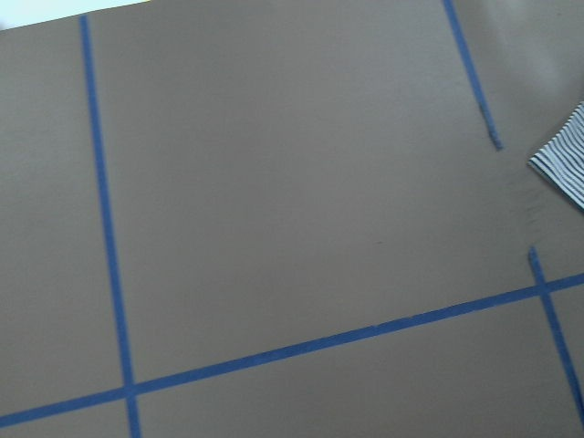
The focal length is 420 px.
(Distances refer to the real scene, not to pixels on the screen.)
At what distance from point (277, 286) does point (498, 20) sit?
0.381 meters

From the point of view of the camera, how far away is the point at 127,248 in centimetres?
41.7

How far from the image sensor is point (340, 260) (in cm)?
41.6

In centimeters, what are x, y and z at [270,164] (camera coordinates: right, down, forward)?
(-2.2, -5.8, 43.6)

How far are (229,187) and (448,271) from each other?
23.2cm

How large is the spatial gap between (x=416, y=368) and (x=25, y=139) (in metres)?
0.454

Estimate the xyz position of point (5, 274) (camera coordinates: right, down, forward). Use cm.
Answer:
(-27.9, 5.1, 41.1)

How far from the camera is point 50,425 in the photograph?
1.261 feet

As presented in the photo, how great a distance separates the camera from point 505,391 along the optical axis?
0.393m

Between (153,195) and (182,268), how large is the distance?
0.081 m

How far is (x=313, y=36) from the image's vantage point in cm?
46.6

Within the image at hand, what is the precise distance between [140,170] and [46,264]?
12.9cm

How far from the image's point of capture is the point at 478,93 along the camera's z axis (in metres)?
0.453

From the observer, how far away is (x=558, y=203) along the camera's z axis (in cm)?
42.9

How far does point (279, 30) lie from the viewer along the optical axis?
0.467 meters

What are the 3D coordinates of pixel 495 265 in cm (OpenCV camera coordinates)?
(19.9, 4.4, 41.6)

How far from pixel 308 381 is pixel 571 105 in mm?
397

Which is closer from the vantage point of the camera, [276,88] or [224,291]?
[224,291]

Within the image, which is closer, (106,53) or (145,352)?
(145,352)

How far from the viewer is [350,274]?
16.29 inches

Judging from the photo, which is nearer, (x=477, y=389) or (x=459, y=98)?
(x=477, y=389)
